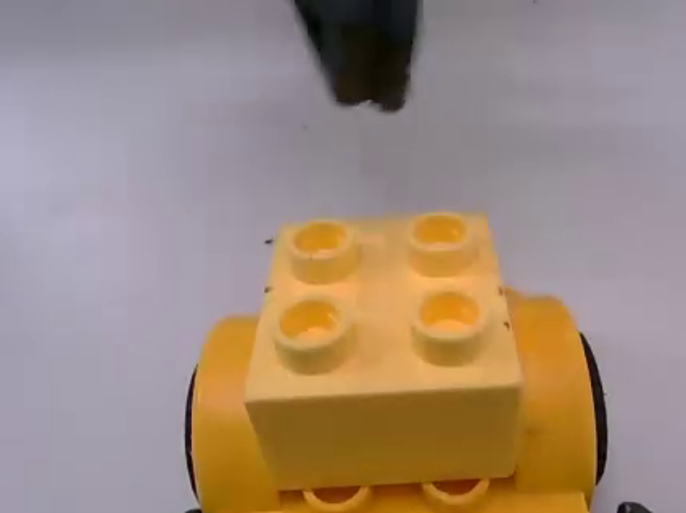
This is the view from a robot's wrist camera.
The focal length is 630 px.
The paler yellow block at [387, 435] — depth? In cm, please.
7.4 centimeters
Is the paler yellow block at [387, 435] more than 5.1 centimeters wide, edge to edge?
no
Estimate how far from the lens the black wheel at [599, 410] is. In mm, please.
94 millimeters
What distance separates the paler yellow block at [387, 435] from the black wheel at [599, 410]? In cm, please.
3.7 centimeters
